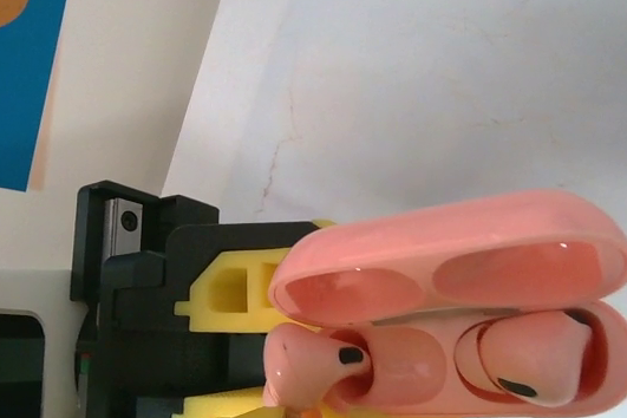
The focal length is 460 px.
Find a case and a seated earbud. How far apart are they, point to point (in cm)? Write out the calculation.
Case: at (407, 364), depth ≈ 9.8 cm
Seated earbud: at (526, 358), depth ≈ 8.1 cm
Difference in the image plane ≈ 1.8 cm
Depth difference = 9.8 - 8.1 = 1.7 cm
Distance = √(difference in the image plane² + depth difference²) = √(1.8² + 1.7²) = 2.5 cm
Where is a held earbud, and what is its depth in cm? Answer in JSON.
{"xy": [307, 370], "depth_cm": 9.1}
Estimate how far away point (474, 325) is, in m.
0.091
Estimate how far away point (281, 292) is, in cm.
9.0
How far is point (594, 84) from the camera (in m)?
0.214
